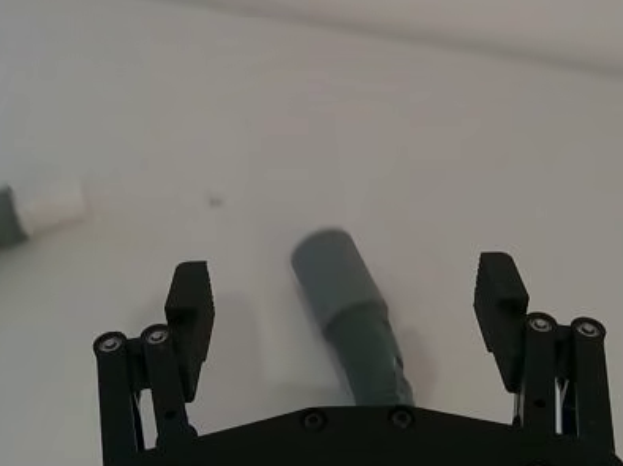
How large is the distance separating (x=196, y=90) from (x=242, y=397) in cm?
18.4

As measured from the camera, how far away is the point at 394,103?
1.162 feet

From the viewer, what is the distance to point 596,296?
0.265 metres

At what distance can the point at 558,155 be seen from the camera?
328 millimetres

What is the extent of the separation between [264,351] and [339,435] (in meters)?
0.138

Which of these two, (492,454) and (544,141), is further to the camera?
(544,141)

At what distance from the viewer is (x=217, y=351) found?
25.1 centimetres

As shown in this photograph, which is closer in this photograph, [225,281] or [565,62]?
[225,281]

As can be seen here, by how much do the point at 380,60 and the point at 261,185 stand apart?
0.125 m

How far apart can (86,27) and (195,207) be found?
0.530 ft

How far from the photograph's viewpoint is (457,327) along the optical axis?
25.6 centimetres

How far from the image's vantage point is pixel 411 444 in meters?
0.111

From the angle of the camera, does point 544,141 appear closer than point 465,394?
No

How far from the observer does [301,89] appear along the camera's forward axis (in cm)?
35.4

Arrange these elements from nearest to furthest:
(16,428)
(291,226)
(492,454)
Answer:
(492,454), (16,428), (291,226)

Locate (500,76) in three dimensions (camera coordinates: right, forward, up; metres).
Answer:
(0.115, 0.371, 0.095)

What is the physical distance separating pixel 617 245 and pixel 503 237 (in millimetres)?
52

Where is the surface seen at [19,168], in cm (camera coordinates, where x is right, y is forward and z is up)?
(-14.3, 30.5, 3.2)

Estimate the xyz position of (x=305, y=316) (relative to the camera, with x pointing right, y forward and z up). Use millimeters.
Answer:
(-2, 261, -35)

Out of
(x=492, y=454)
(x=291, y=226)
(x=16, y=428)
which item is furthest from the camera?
(x=291, y=226)

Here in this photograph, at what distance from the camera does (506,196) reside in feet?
1.009

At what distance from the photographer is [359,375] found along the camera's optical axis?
0.217m

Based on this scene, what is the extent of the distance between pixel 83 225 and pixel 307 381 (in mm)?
130
